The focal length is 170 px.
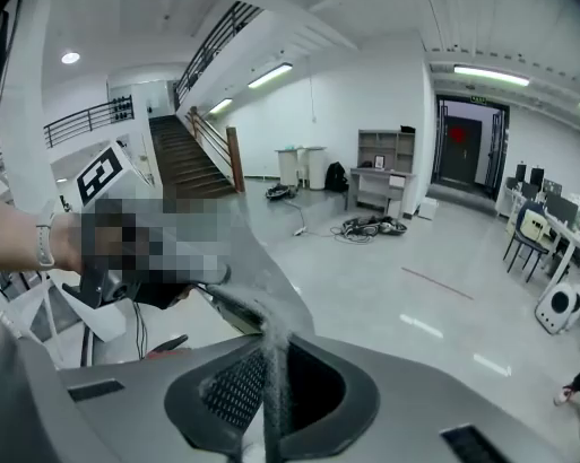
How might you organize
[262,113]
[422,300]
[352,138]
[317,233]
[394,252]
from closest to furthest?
[422,300]
[394,252]
[317,233]
[352,138]
[262,113]

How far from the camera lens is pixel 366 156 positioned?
259.0cm

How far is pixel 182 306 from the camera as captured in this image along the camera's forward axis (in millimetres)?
1161

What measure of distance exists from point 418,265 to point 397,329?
0.856 metres

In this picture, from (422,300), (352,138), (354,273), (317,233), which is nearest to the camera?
(422,300)

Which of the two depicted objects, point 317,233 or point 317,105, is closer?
point 317,233

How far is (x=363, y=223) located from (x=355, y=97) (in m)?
2.087

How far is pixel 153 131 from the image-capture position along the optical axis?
379.7 centimetres

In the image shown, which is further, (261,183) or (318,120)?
(261,183)

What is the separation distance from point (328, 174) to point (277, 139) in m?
1.735

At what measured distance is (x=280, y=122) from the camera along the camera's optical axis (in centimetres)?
364.2

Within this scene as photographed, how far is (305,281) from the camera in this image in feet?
4.508

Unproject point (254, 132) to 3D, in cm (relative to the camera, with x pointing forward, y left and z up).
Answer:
(431.7, 92.0, 270.2)

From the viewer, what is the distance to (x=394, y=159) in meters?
2.314

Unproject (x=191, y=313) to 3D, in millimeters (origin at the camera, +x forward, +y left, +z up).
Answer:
(1096, 748, -614)

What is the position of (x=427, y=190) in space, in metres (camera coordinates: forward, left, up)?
(3.797, -3.567, 1.133)

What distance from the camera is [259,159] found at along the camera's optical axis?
4577 millimetres

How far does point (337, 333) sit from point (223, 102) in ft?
17.717

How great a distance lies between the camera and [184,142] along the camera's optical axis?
3.860m

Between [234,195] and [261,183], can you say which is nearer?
[234,195]

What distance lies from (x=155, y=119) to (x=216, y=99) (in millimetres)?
2359

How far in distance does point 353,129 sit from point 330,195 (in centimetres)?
122.9

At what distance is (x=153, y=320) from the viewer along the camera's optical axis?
100.9 centimetres
